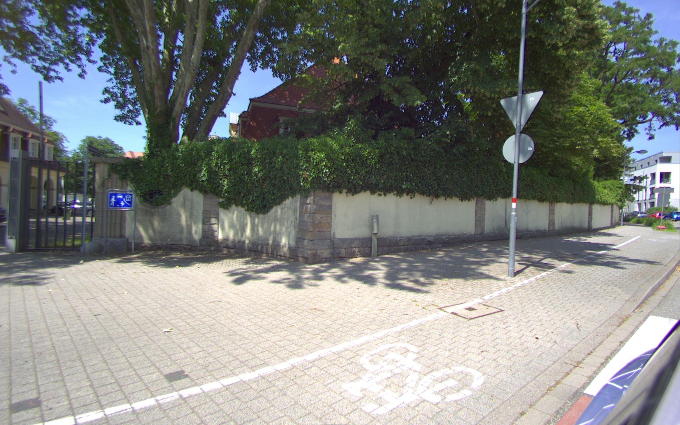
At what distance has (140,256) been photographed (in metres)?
9.83

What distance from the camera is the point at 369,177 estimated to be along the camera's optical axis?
9189 mm

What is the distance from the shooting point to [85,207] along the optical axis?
1020 centimetres

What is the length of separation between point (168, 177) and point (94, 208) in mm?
2364

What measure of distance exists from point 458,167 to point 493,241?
326cm

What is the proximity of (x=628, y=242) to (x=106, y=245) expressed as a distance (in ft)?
60.7

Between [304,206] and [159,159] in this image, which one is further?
[159,159]

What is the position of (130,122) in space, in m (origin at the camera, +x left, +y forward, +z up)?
(10.79, 18.55, 4.36)

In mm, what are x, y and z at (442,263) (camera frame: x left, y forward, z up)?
(-2557, 8401, -1259)

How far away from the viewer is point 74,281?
6551 mm

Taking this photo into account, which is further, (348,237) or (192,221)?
(192,221)

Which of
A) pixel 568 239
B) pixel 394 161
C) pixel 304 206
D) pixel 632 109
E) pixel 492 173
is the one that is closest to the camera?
pixel 304 206

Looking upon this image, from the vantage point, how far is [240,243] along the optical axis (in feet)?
34.4

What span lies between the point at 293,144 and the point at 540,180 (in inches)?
416

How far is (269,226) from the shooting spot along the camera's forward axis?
32.6 ft

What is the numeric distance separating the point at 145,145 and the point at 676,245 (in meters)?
20.6

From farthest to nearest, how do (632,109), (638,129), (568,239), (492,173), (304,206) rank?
(638,129) > (632,109) > (568,239) > (492,173) > (304,206)

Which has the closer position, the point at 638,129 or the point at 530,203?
the point at 530,203

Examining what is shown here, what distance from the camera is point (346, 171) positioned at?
879 centimetres

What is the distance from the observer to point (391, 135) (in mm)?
9766

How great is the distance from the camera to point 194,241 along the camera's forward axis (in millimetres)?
11133

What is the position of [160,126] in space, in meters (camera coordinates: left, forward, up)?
(6.72, 13.51, 3.04)

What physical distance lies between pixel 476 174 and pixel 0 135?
35209 millimetres
